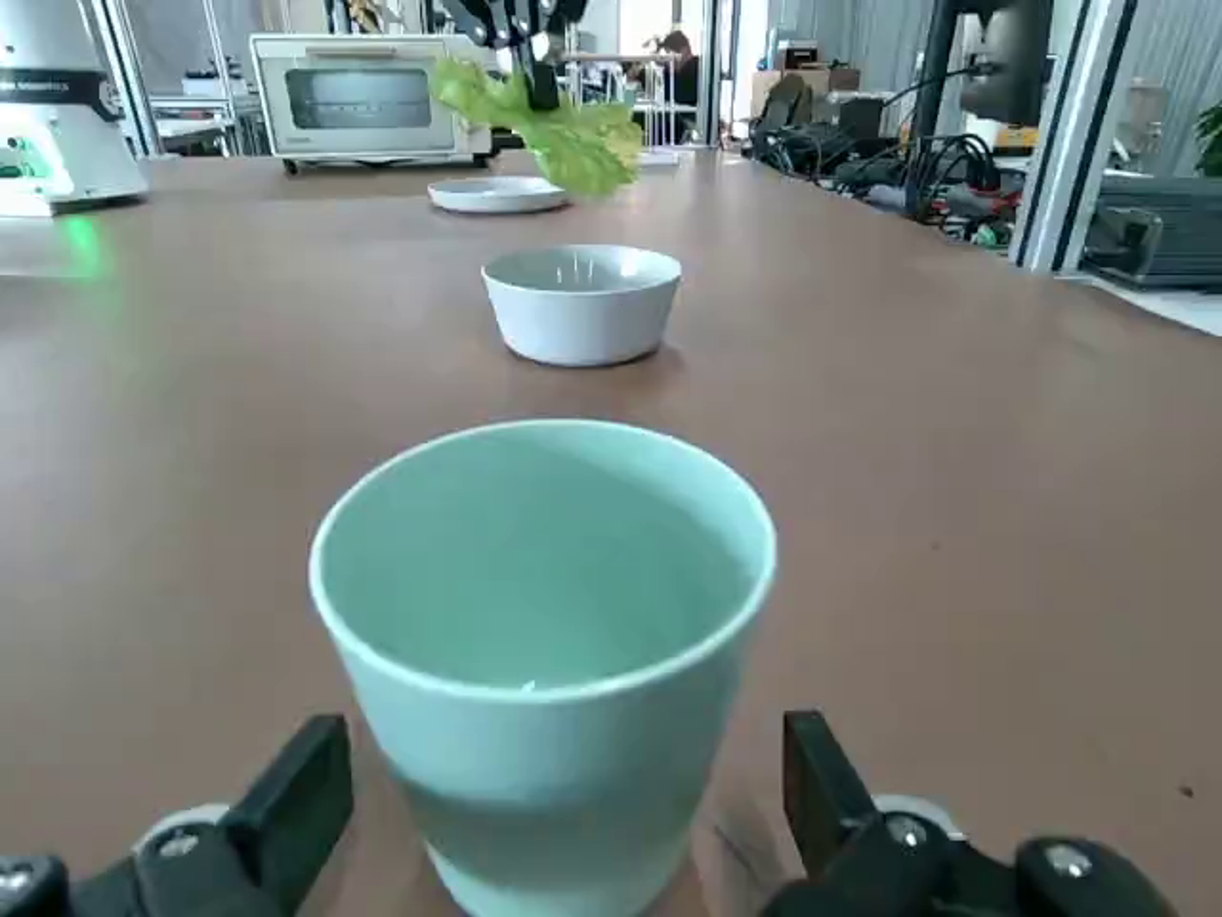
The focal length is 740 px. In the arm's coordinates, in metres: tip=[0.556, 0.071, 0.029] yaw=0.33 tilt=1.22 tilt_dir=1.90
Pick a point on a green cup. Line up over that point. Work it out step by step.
Green cup: at (543, 648)
Spot straight below the gripper: (575, 816)
Gap right in the image ≈ -0.008 m
Gap up in the image ≈ 0.023 m
Image right, in the arm's axes = (cos(yaw), sin(yaw)) = (cos(0.33), sin(0.33)) = (0.946, 0.324)
Image up, in the arm's axes = (-sin(yaw), cos(yaw)) = (-0.324, 0.946)
Move = gap right × image right + gap up × image up = -0.008 × (0.946, 0.324) + 0.023 × (-0.324, 0.946) = (-0.015, 0.019) m
Goal = tip + move = (0.556, 0.071) + (-0.015, 0.019) = (0.541, 0.090) m
Length of the move = √((-0.015)² + 0.019²) = 0.024 m
Lined up already (within 0.02 m)? 0.024 ≥ 0.02, so no
